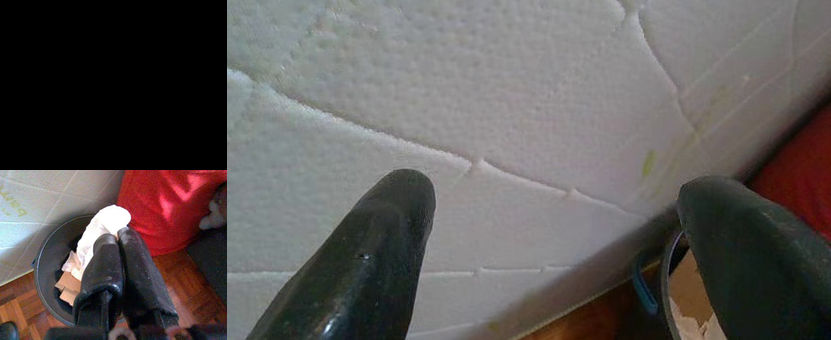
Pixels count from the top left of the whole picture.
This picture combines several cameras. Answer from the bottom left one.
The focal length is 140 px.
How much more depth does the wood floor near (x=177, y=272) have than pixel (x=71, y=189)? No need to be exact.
The wood floor near (x=177, y=272) is farther by 38 cm.
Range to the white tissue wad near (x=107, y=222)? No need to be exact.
Depth: 10 cm.
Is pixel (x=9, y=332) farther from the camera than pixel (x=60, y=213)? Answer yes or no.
yes
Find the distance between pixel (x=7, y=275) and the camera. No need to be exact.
About 52 cm from the camera.
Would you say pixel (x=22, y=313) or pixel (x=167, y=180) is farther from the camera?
Pixel (x=22, y=313) is further away.
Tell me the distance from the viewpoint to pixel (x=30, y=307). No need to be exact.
57 cm or so.
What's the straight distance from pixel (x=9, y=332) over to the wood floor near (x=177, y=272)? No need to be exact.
Straight line: 74 cm.
